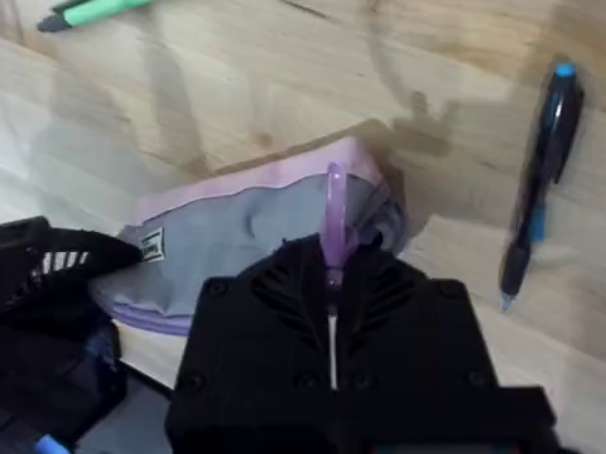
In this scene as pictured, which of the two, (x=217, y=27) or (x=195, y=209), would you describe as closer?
(x=217, y=27)

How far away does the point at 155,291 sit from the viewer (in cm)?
27.7

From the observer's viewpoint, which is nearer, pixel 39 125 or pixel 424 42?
pixel 424 42

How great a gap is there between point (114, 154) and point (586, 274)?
0.334 meters

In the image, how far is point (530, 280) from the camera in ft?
0.860

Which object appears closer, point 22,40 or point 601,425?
point 601,425

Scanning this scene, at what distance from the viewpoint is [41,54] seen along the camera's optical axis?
1.119 feet

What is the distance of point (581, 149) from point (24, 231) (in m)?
0.306

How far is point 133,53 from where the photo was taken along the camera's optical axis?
0.303m

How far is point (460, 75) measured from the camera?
0.219 m

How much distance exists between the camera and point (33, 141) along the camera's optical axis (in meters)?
0.402

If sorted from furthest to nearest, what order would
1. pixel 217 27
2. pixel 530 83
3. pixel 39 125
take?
1. pixel 39 125
2. pixel 217 27
3. pixel 530 83

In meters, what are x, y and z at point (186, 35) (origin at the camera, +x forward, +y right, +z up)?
(0.278, -0.069, 0.114)

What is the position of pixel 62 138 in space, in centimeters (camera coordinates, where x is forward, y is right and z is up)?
(38.3, -19.2, 7.2)

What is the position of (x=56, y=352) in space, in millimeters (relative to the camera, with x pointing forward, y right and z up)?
(300, -154, -79)

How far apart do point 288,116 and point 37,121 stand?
0.766ft

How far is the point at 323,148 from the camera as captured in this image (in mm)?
256

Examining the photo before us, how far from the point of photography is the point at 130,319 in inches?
10.92

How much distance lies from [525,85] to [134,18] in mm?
230

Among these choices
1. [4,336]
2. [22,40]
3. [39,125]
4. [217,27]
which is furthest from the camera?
[39,125]

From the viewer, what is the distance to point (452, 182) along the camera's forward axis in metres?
0.251

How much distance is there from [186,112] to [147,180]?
3.18 inches

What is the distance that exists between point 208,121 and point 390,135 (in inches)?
4.84
